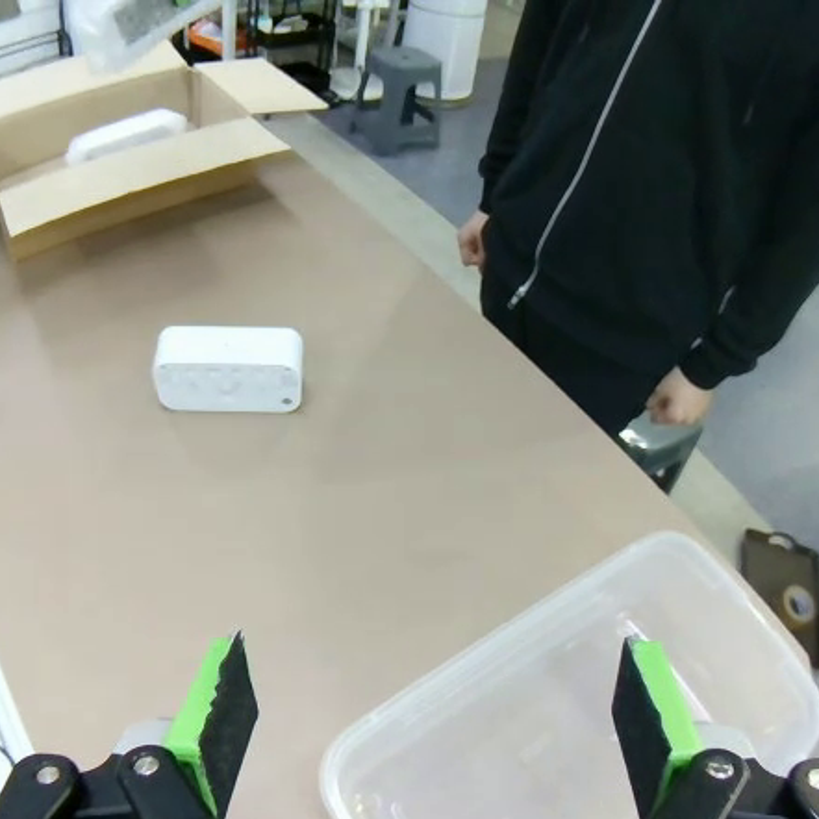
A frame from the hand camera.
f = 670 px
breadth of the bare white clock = 8 cm
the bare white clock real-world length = 14 cm
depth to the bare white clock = 58 cm
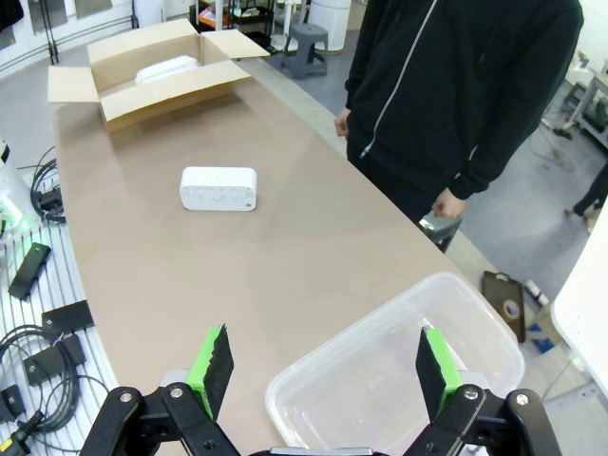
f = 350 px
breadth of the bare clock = 8 cm
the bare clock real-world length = 14 cm
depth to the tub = 49 cm
